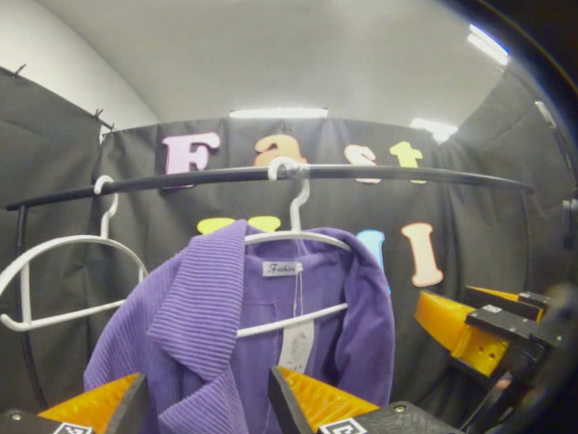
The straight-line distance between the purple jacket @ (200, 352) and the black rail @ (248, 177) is 22.7 cm.
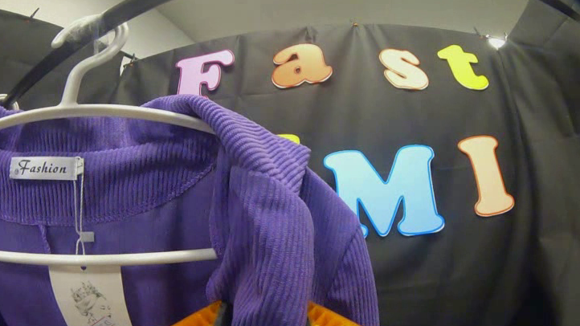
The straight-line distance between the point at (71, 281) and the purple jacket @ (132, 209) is 6.9 cm.
